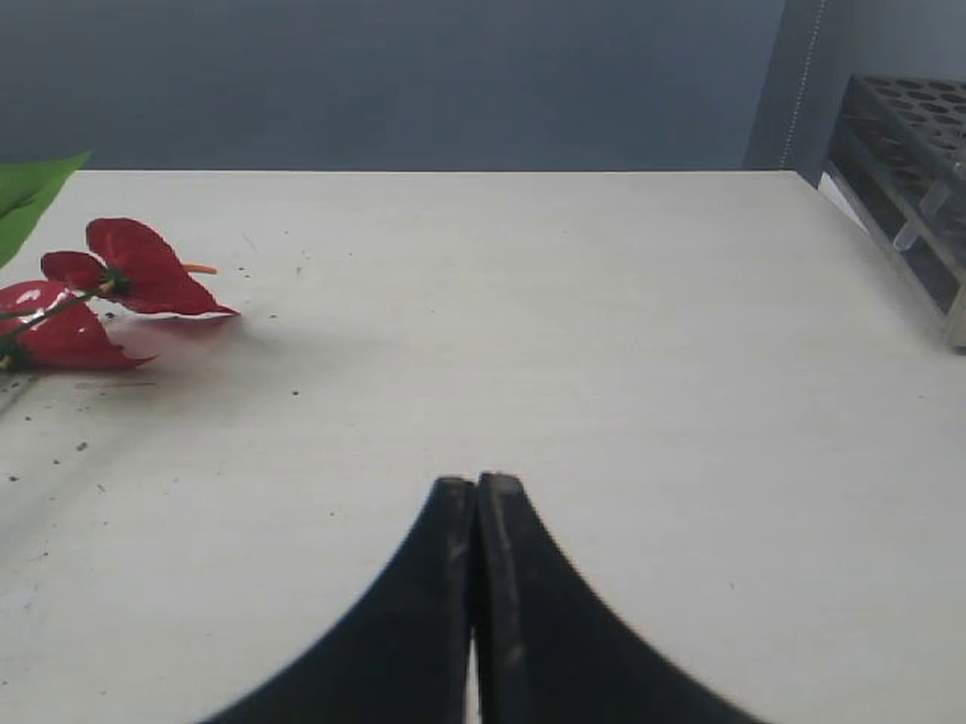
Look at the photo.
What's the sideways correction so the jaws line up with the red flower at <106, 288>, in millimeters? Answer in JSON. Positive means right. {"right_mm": -204}
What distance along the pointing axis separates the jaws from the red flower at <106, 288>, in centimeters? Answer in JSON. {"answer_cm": 29.9}
